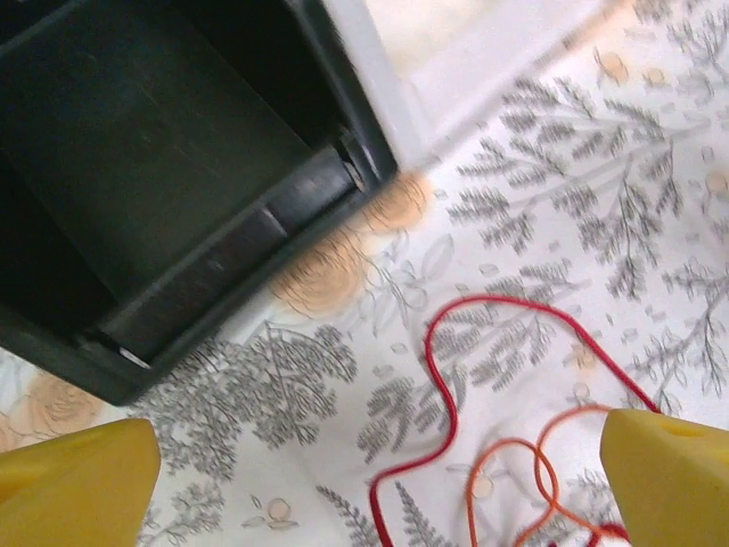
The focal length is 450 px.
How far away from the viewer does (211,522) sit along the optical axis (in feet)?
0.51

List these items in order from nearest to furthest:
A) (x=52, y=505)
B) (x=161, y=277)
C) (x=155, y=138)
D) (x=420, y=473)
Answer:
(x=52, y=505) < (x=161, y=277) < (x=420, y=473) < (x=155, y=138)

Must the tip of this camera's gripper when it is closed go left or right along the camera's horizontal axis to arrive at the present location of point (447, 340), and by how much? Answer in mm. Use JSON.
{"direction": "right", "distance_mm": 29}

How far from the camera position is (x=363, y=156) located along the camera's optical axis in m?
0.14

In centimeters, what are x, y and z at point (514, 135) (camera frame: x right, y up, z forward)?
(6.3, 6.0, 19.1)

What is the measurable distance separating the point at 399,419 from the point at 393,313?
1.56 inches

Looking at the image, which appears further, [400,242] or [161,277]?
[400,242]

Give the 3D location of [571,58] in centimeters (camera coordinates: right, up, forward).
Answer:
(9.2, 9.8, 19.9)

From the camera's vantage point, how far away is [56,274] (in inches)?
5.64

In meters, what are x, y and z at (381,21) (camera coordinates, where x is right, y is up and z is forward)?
(0.006, 0.115, 0.199)

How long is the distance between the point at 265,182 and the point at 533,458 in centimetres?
13.6

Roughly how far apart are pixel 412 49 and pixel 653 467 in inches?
7.16

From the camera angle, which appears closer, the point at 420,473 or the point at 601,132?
the point at 420,473

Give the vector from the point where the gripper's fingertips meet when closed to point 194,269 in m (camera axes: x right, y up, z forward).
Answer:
(-0.054, 0.036, 0.040)

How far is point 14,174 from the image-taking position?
0.573 ft

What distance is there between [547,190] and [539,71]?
58mm

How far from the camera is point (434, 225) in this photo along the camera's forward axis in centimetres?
18.1

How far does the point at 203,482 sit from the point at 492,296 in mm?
128

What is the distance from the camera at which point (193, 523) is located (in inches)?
6.14

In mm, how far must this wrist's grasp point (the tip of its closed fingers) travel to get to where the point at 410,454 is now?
76

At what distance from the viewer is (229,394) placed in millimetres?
166

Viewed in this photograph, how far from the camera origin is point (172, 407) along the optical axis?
0.17 meters

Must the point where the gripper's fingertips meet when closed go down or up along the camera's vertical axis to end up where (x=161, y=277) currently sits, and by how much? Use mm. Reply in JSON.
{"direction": "up", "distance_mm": 33}

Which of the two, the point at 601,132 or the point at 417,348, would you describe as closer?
the point at 417,348

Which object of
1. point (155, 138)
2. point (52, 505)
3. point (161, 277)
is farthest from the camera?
point (155, 138)

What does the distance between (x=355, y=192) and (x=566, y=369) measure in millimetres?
104

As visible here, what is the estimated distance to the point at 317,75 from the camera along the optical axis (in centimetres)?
13.0
